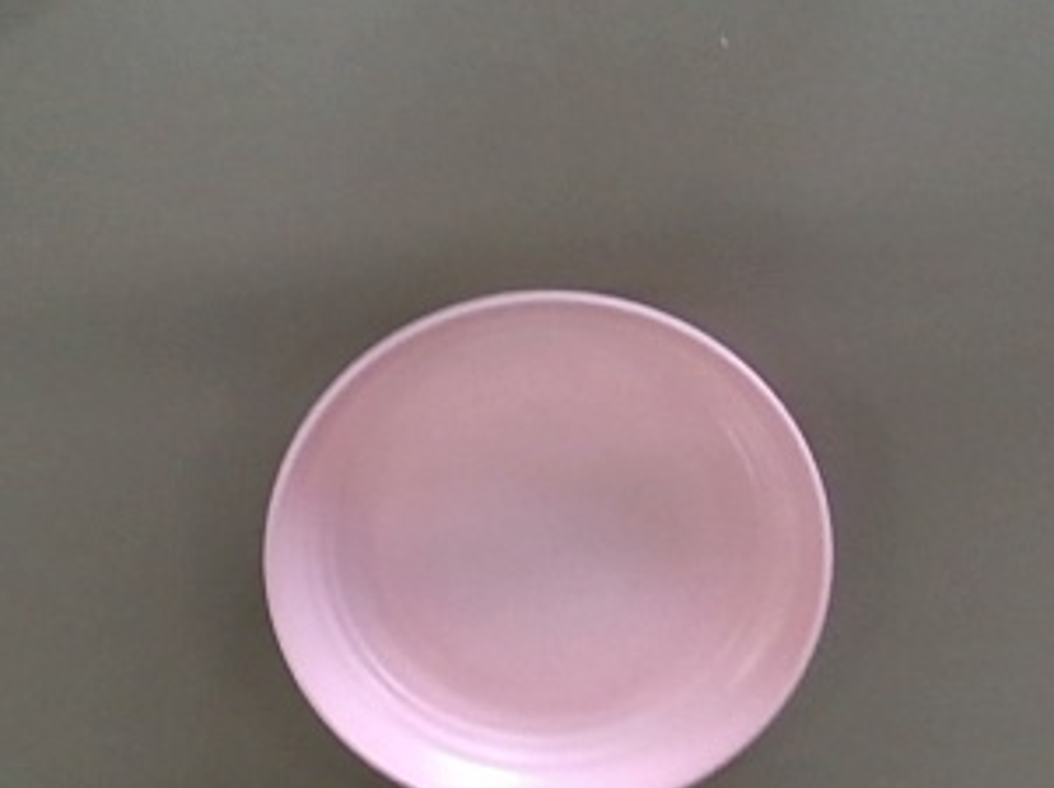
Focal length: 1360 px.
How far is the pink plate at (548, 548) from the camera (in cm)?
47.3
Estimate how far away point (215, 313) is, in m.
0.473
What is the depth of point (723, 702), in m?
0.494
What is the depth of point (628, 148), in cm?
45.9
